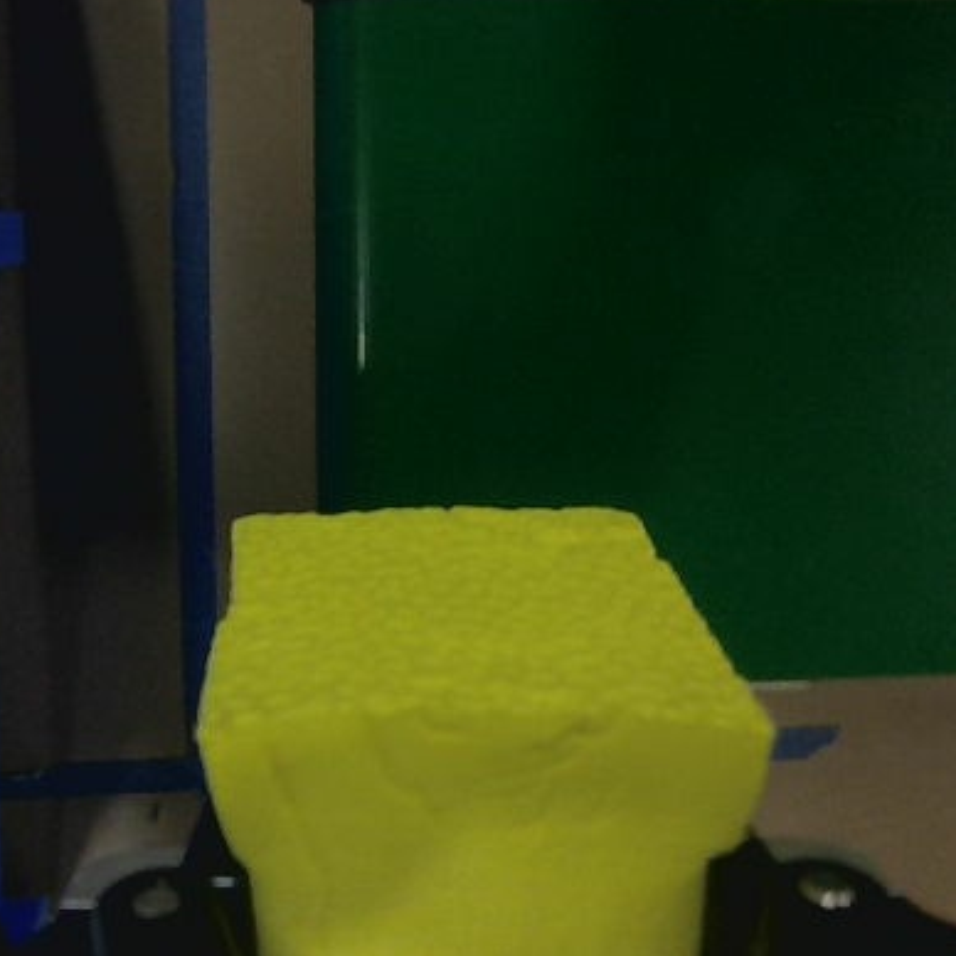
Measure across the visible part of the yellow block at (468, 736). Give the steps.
Actual size: about 5.8 cm
Opposite edges: (198, 736), (774, 736)
Size in pixels = 774 - 198 = 576 px
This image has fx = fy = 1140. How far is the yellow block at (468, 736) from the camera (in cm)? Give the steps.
Depth = focal length * actual size / size in pixels = 1140 * 5.8 / 576 = 11.5 cm
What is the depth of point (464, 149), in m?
0.236
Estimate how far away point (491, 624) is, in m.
0.129
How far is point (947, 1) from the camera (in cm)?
23.9
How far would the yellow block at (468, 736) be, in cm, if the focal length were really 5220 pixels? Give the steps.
Depth = focal length * actual size / size in pixels = 5220 * 5.8 / 576 = 52.6 cm
